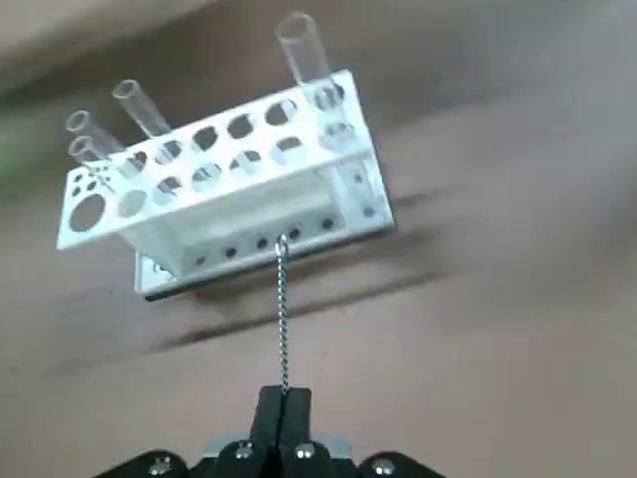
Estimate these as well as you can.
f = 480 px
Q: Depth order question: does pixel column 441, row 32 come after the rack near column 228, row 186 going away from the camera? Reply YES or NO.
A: YES
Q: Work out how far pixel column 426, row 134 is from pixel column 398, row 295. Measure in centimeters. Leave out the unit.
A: 14.1
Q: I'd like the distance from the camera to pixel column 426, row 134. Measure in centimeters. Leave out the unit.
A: 39.3
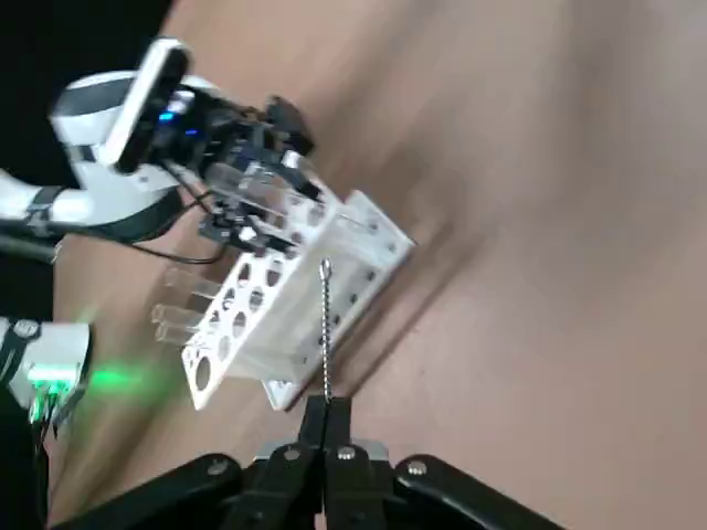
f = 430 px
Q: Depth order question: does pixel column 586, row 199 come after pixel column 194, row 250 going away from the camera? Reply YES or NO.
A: NO
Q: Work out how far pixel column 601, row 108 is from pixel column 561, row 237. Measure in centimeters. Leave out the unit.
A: 9.5
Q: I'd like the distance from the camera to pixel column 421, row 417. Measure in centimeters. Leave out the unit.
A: 32.7
